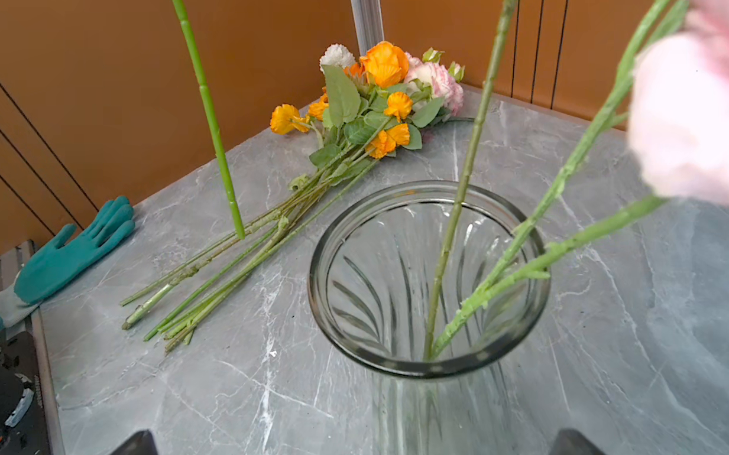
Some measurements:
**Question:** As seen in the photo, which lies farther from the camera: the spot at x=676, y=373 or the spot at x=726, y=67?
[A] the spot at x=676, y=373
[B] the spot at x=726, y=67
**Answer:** A

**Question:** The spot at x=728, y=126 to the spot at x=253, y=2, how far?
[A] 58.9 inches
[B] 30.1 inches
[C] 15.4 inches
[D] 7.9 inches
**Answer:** B

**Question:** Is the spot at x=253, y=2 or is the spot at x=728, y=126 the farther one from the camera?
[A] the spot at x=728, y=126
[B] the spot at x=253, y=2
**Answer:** B

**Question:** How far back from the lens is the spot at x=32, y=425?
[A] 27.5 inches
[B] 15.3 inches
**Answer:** B

